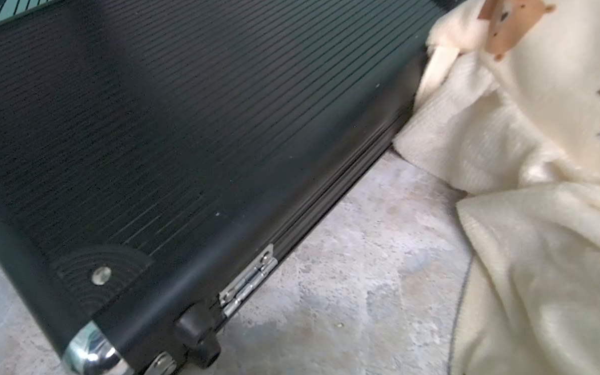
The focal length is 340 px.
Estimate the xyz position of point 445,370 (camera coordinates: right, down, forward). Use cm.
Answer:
(6.3, 7.7, 15.6)

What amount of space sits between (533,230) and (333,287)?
0.090m

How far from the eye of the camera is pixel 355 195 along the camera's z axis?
0.208 metres

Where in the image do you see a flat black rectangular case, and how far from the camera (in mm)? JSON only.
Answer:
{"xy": [164, 118], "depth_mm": 148}

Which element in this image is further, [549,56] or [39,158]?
[549,56]

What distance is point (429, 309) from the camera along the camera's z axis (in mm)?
172

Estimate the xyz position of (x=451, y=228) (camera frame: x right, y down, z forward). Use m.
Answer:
(0.081, 0.022, 0.200)

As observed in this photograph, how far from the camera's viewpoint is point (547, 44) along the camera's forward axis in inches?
6.13

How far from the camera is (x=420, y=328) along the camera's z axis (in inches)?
6.53

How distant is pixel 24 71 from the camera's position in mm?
156

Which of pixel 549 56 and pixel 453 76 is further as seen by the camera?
pixel 453 76

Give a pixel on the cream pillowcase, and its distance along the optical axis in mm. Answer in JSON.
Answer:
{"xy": [581, 223], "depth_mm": 146}

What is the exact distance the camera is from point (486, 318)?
0.557 ft

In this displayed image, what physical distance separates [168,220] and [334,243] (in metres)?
0.097

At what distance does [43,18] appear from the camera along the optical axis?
183 mm

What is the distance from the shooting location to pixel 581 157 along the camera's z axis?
15.0 centimetres

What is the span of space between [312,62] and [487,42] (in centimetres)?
7.7

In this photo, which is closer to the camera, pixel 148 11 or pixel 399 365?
pixel 399 365

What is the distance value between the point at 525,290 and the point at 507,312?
0.042ft
